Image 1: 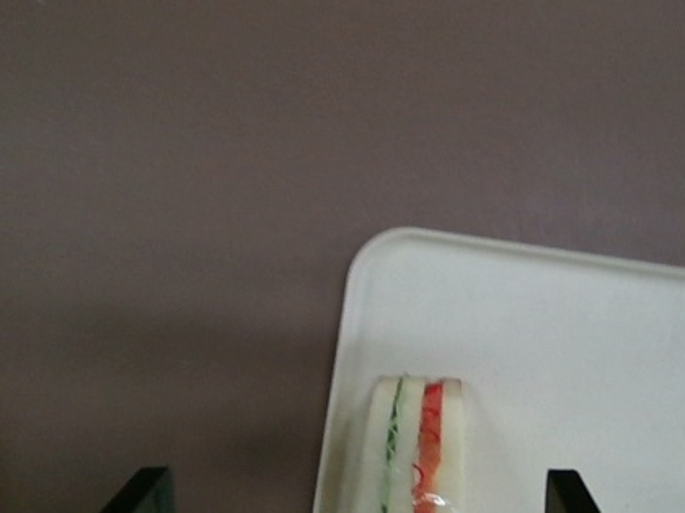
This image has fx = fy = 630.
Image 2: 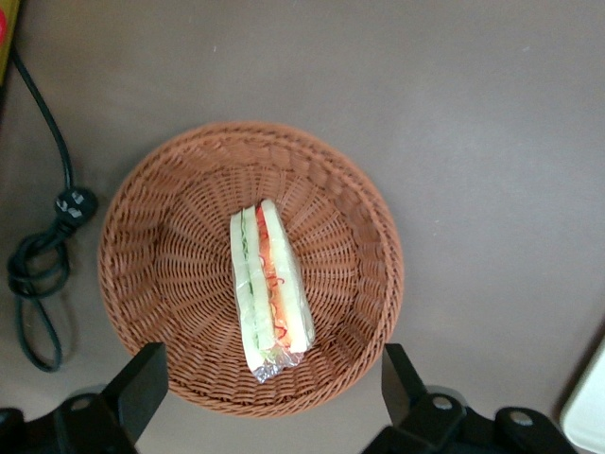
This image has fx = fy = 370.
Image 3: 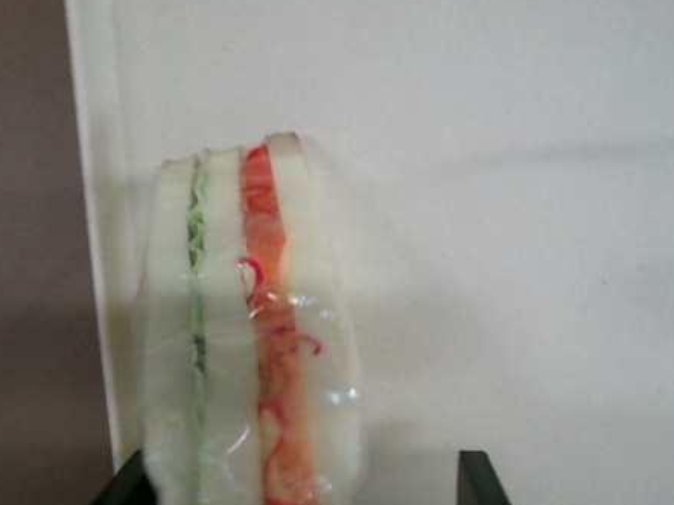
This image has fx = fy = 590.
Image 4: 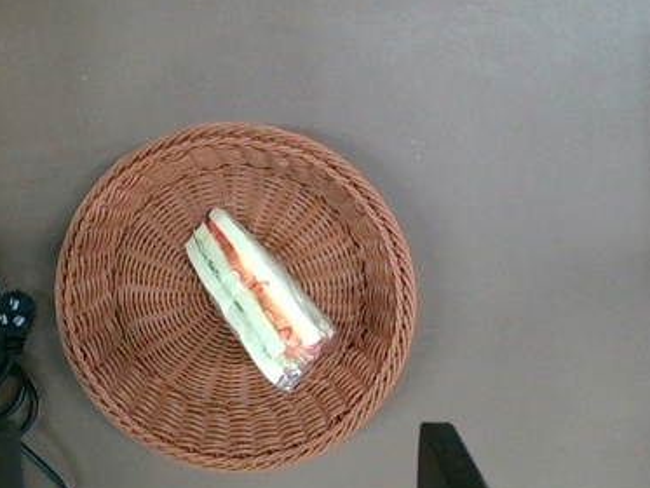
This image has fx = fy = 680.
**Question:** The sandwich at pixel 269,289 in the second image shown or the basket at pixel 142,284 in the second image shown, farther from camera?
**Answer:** basket

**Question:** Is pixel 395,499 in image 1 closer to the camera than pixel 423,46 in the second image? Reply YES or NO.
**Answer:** YES

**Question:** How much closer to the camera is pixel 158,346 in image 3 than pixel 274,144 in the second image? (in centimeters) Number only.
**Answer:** 18.3

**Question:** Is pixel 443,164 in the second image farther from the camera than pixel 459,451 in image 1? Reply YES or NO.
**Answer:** YES

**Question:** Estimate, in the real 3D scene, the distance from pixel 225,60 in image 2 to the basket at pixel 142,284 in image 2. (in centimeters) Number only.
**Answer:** 24.4

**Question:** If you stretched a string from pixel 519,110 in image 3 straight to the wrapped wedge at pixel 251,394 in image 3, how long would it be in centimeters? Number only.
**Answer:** 13.8

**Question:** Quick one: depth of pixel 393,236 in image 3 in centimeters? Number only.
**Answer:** 20.7

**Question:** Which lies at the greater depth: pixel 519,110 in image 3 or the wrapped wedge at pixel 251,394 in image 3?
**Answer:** pixel 519,110 in image 3

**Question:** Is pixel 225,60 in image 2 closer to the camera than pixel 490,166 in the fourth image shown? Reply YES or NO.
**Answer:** YES

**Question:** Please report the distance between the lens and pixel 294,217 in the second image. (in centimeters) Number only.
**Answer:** 36.9

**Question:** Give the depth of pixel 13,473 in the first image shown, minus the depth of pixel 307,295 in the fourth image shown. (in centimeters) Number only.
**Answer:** -19.8

